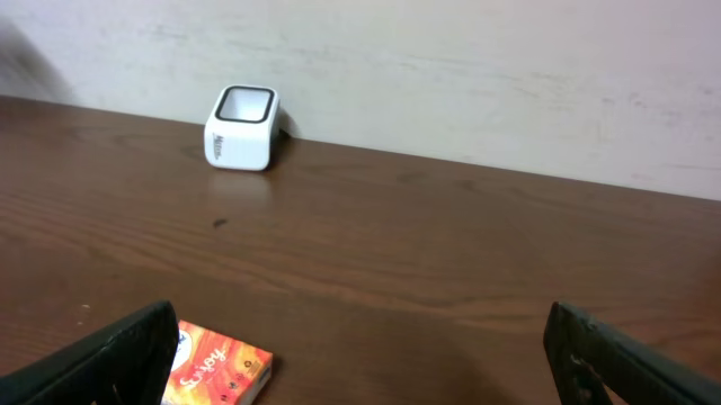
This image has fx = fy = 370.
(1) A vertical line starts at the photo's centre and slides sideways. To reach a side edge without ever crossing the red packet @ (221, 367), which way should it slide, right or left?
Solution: Right.
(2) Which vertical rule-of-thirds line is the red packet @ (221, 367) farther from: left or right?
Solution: Right.
